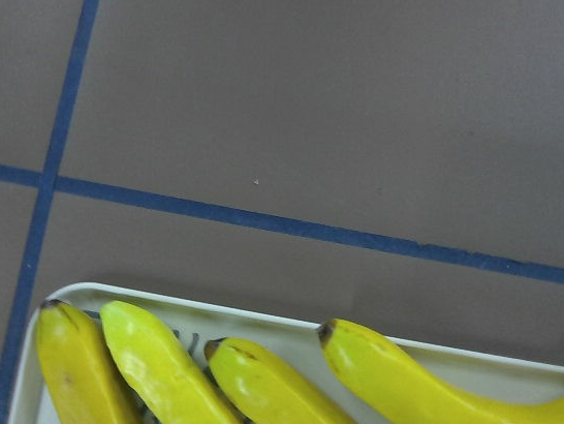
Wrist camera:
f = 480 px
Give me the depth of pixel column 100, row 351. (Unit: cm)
around 25.9 cm
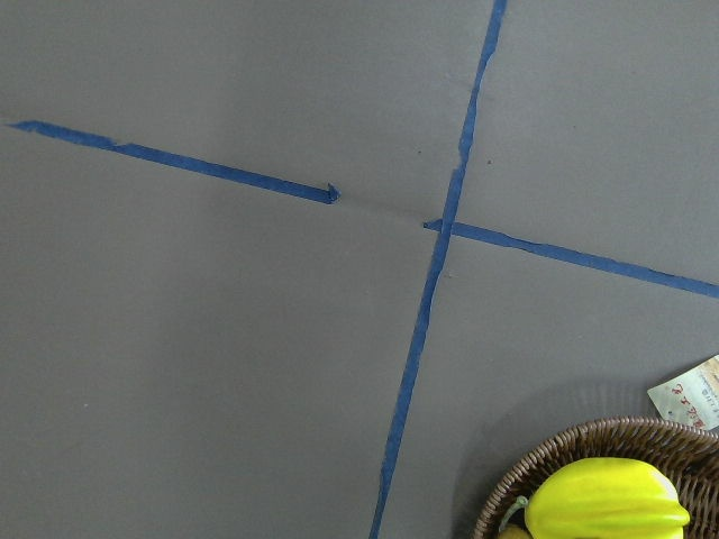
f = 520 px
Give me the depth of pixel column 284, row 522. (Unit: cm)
around 38.6 cm
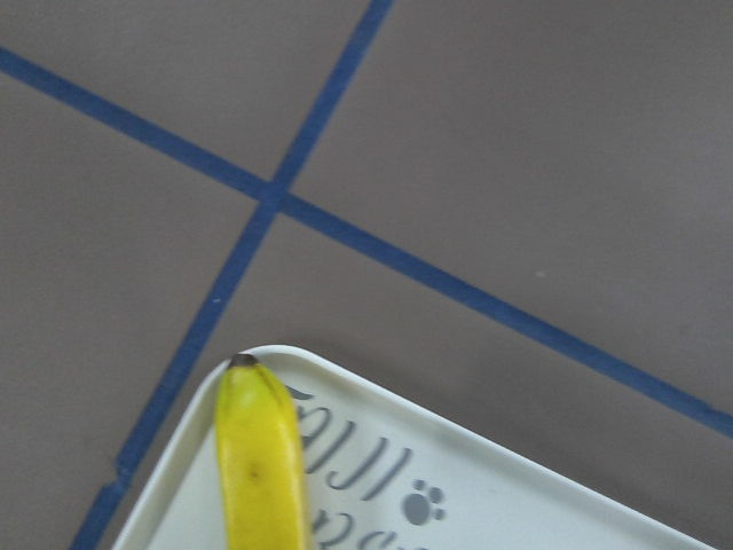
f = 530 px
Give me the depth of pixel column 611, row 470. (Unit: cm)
around 25.4 cm
